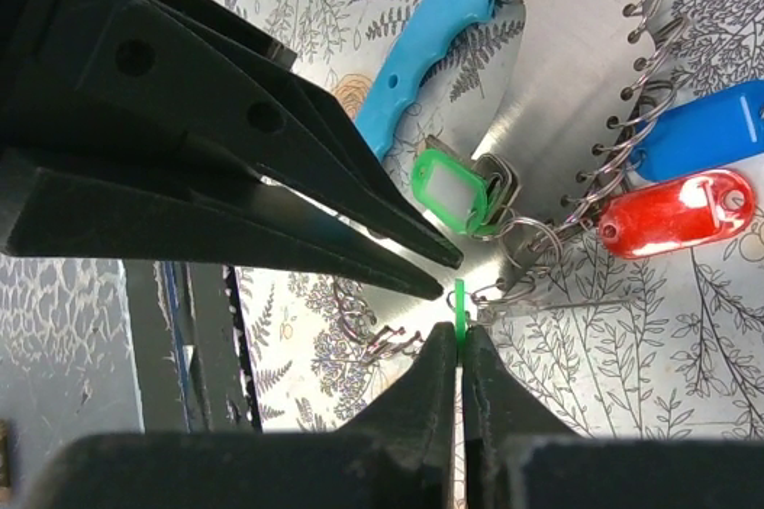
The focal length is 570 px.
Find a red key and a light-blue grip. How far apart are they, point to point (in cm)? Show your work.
Red key: at (709, 206), depth: about 17.5 cm
Light-blue grip: at (457, 3), depth: about 22.8 cm
Difference in the image plane: about 11.8 cm
Depth difference = 22.8 - 17.5 = 5.3 cm
Total distance = sqrt(difference in the image plane^2 + depth difference^2) = sqrt(11.8^2 + 5.3^2) = 12.9 cm
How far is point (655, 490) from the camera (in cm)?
3.2
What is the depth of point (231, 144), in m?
0.138
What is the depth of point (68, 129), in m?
0.121
